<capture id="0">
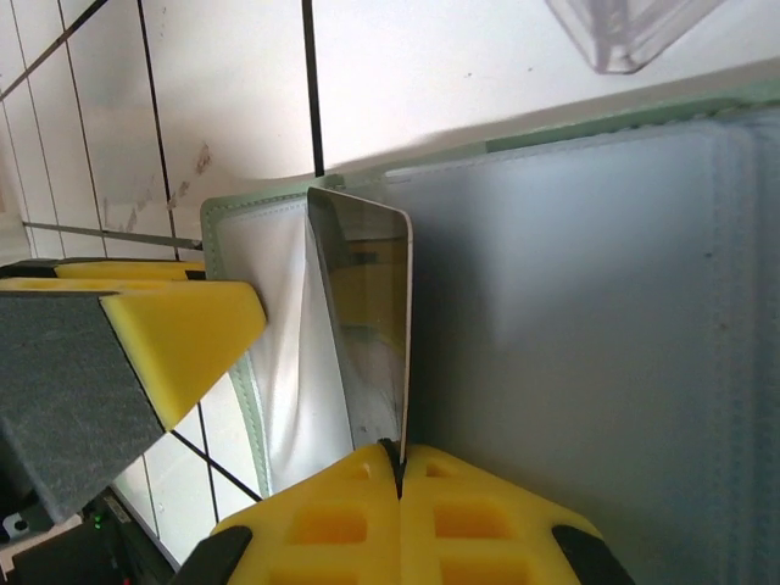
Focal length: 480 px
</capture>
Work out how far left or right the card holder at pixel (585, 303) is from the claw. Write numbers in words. three centimetres to the right
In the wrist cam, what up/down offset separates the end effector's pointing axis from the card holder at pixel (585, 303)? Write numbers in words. four centimetres up
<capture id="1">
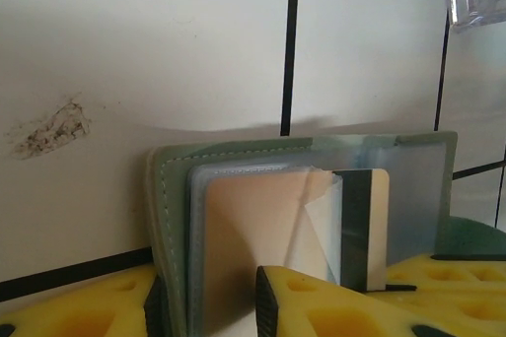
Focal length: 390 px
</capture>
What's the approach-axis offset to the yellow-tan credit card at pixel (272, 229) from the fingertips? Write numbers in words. one centimetre
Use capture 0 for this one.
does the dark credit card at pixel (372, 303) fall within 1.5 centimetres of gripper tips no
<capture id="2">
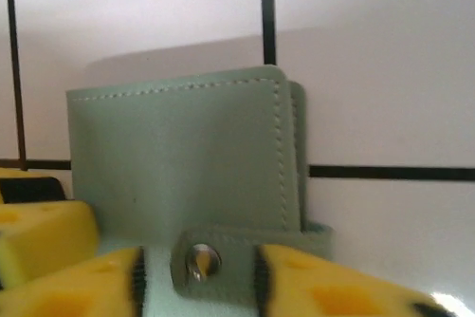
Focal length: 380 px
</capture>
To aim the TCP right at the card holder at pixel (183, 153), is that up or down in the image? up
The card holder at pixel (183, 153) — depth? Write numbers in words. eleven centimetres
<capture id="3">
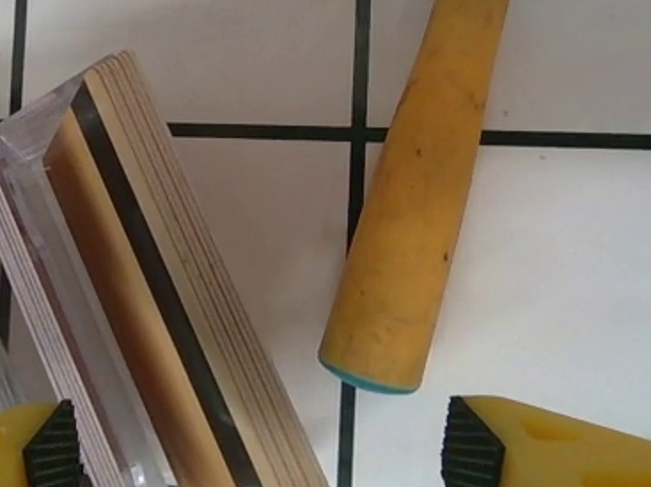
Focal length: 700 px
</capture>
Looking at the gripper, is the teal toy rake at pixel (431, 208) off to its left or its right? right
